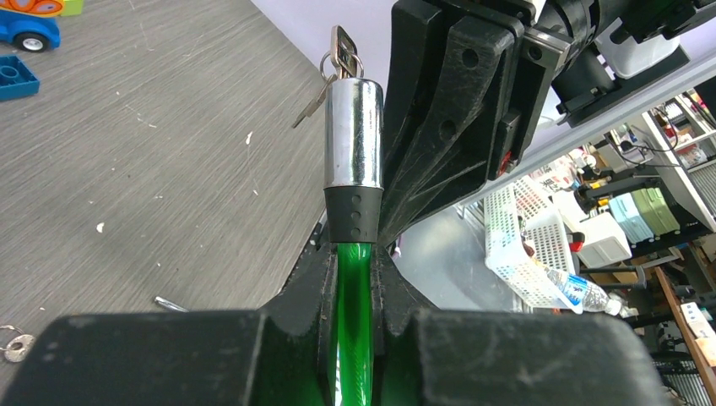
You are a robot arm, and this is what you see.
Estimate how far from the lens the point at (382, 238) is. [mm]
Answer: About 195 millimeters.
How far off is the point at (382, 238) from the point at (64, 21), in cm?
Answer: Around 47.2 centimeters, point to point.
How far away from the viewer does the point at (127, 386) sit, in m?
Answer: About 0.030 meters from the camera.
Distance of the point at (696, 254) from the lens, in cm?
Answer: About 365.0 centimeters.
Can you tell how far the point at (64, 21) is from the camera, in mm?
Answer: It's about 415 millimeters away.
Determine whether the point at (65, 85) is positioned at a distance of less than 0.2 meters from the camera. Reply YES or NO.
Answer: NO
